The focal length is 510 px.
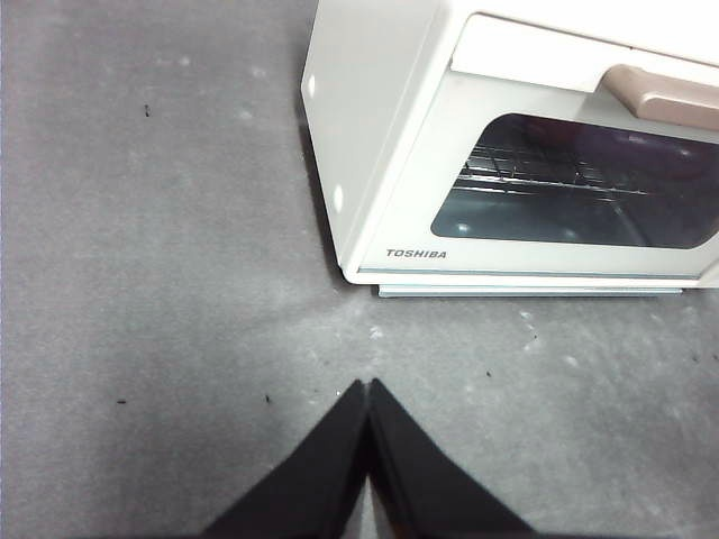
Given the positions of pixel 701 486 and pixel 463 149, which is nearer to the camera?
pixel 463 149

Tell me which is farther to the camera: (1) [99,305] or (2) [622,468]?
(2) [622,468]

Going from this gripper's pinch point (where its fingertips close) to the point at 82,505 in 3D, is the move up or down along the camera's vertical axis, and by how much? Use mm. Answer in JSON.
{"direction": "down", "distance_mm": 77}

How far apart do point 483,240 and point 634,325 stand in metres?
0.181

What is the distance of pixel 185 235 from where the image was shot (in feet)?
1.137

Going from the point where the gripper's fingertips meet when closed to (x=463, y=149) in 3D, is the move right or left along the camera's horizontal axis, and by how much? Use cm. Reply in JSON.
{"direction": "right", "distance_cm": 4.6}

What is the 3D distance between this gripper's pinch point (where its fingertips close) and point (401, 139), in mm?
152

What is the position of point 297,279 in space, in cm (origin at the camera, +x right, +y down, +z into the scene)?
(-4.9, 0.6, 34.9)

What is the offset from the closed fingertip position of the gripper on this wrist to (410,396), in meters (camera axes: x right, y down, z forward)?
(0.025, 0.049, 0.191)

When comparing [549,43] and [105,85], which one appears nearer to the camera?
[549,43]

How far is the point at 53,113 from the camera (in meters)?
0.386

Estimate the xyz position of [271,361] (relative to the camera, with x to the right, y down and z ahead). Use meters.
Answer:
(-0.058, 0.054, 0.303)

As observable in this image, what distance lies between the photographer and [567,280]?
0.379 metres

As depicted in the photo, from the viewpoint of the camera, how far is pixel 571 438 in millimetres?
328

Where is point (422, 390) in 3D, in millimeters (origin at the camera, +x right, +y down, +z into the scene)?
(34, 75, 320)

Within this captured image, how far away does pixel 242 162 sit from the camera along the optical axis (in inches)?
16.16

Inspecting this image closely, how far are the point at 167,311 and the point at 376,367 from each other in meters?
0.131

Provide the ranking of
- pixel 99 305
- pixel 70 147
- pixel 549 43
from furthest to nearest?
pixel 70 147, pixel 99 305, pixel 549 43

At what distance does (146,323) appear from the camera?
0.972ft

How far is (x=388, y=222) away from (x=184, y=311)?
0.134m

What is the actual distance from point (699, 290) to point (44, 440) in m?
0.516

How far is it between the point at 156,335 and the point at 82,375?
1.65 inches

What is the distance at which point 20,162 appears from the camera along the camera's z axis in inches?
13.68

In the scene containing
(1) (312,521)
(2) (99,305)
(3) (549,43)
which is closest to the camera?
(1) (312,521)

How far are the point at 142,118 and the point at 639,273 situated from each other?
16.19 inches

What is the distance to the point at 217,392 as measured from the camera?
0.282 metres

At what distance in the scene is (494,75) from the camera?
0.723 ft
